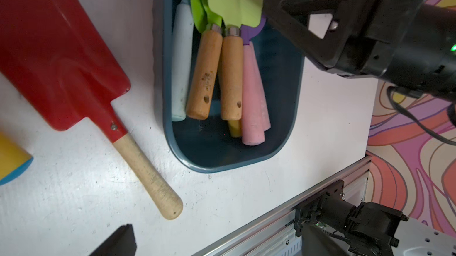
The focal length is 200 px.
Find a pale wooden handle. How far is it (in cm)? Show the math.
Location: (148, 177)
Endpoints: (122, 137), (177, 216)
Size in pixels = sqrt((177 - 122)^2 + (216 - 137)^2) = 96 px
Real size ≈ 8.6 cm
Distance = focal length * real size / size in pixels = 200 * 8.6 / 96 = 17.9 cm
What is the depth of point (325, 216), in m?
0.425
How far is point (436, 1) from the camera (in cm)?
48.4
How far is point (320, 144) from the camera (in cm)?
42.3
